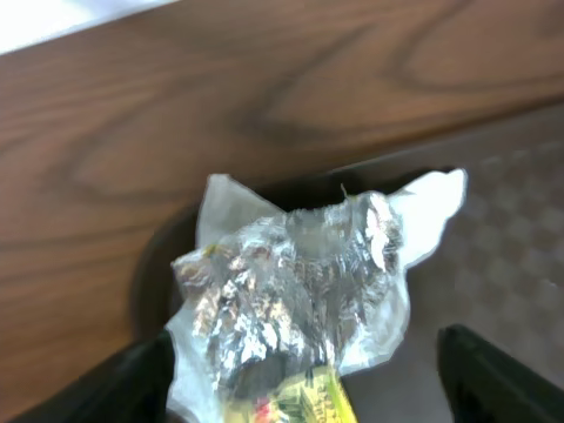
What's the distance from the claw tips to the brown tray seen at (539, 235)? Reply in plain English. approx 15.3 cm
what's the side-to-side gap from the fingers to the crumpled white wrapper seen at (293, 283)
Reply in plain English. It comes to 0.5 cm left.
Would moving the gripper 8 cm in its pointing direction leave it still before the crumpled white wrapper seen at (293, 283)? Yes or no? No
